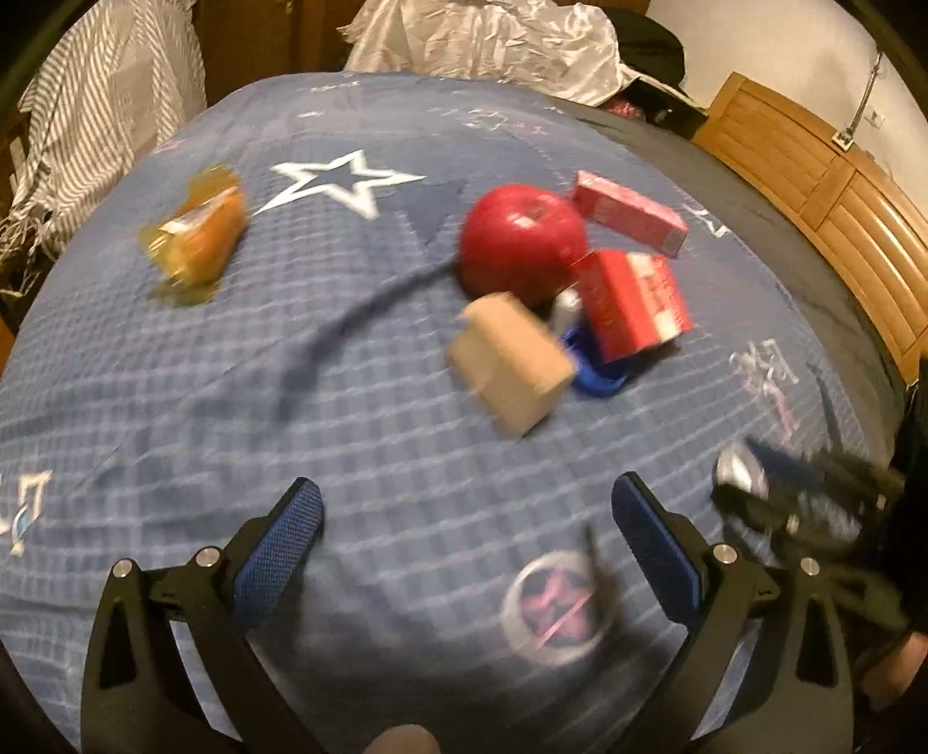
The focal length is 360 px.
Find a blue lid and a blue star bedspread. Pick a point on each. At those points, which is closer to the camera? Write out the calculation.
Blue lid: pixel (597, 378), depth ≈ 17.0 cm
Blue star bedspread: pixel (249, 380), depth ≈ 13.3 cm
Depths: 13.3 < 17.0
Closer to the camera: blue star bedspread
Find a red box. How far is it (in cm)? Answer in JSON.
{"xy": [601, 200], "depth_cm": 30.0}
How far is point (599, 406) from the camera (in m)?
0.167
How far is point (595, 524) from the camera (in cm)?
12.7
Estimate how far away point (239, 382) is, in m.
0.131
